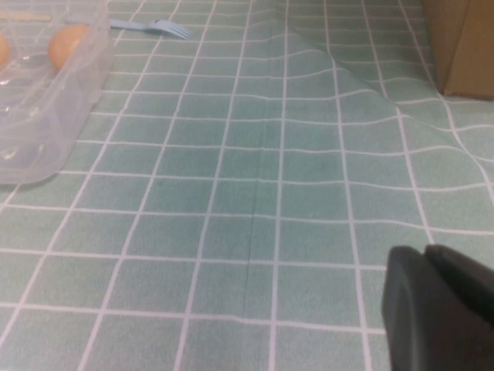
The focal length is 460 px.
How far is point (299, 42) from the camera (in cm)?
50.2
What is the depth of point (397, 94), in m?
0.416
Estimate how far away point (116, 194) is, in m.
0.332
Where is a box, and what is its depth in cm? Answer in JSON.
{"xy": [460, 25], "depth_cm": 37.8}
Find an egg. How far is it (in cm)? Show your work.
Position in the image: (65, 40)
Edges: (51, 61), (77, 24)
Size in pixels = sqrt((77 - 51)**2 + (61 - 24)**2) = 45 px
Physical size ~ 4.4 cm
Depth = focal length * physical size / size in pixels = 460 * 4.4 / 45 = 45.0 cm
